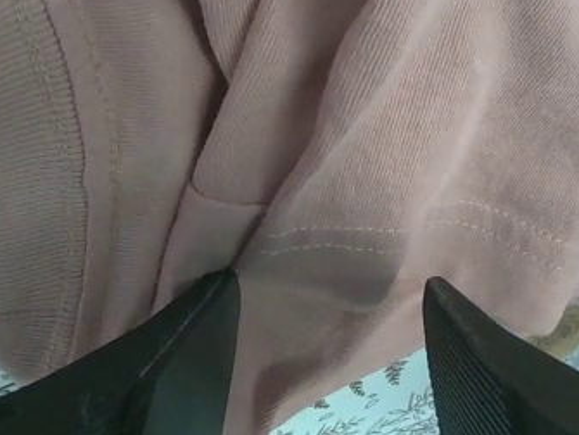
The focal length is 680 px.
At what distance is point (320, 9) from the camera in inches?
4.34

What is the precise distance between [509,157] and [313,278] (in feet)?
0.159

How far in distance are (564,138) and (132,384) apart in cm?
9.8

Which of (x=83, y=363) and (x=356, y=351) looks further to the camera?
(x=356, y=351)

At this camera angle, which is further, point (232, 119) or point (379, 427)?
point (379, 427)

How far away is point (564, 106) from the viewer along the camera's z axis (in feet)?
0.426

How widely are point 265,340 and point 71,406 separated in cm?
8.5

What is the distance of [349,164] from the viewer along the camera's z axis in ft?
0.411

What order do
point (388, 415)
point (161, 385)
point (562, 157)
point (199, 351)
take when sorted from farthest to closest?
point (388, 415)
point (562, 157)
point (199, 351)
point (161, 385)

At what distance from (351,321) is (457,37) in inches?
2.89

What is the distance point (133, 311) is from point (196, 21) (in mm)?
66

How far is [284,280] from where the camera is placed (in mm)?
145

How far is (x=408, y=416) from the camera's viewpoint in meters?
0.239

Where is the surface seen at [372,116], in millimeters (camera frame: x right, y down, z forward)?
(15, -18, 119)

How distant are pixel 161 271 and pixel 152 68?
4.5 centimetres

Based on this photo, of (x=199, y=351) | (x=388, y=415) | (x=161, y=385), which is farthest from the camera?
(x=388, y=415)

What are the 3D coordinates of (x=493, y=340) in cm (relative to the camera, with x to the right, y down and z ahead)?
(3.1, 1.9, 10.1)

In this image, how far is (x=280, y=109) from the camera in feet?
0.394

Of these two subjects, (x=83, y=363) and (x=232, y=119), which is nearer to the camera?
(x=83, y=363)

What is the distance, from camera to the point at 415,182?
13.2cm

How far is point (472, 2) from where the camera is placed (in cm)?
11.0

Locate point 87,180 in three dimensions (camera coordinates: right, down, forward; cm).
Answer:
(-3.6, -0.7, 12.4)

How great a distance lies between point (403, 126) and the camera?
0.123m
